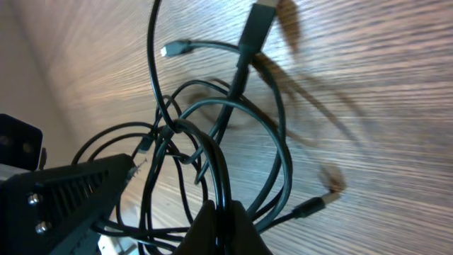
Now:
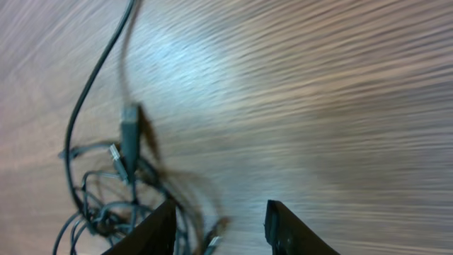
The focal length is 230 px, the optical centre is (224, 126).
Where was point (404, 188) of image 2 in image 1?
out of view
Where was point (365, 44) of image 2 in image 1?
out of view
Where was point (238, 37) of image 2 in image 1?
out of view
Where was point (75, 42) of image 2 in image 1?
out of view
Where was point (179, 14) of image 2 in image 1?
out of view
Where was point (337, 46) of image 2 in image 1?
out of view
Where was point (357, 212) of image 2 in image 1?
out of view
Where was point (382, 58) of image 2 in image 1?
out of view
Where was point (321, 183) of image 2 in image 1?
out of view
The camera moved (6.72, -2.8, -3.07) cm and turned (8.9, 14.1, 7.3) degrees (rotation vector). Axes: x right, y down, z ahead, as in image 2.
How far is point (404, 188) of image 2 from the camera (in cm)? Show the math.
Match in image 1: out of view, so can't triangulate
Depth by eye ~ 11.2 cm
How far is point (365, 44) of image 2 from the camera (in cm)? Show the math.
Match in image 1: out of view, so can't triangulate
Depth by eye ~ 10.0 cm
